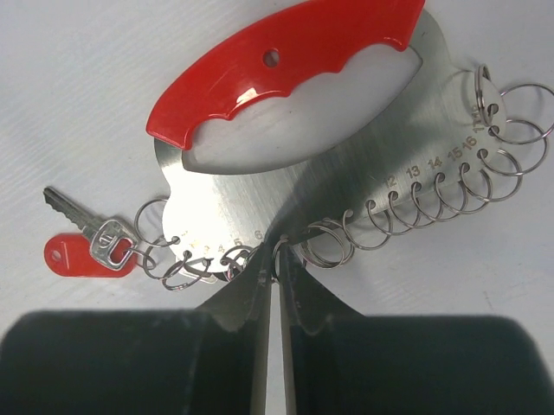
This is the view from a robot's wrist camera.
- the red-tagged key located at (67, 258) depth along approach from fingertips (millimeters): 7
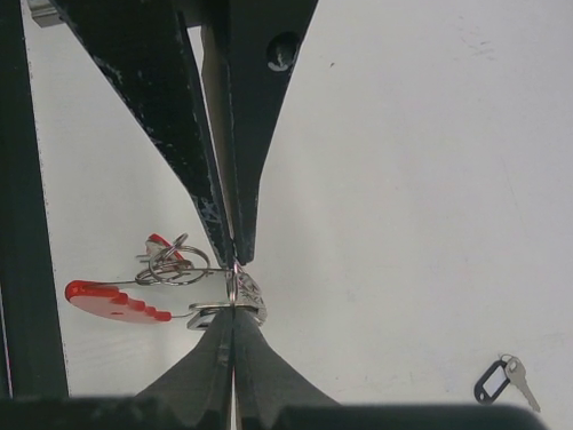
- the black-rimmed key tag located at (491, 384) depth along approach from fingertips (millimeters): 89
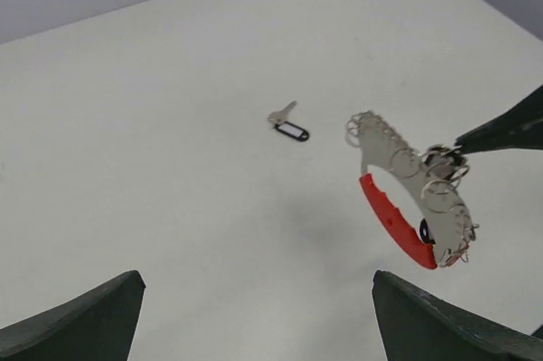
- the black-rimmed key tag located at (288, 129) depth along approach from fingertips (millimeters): 343
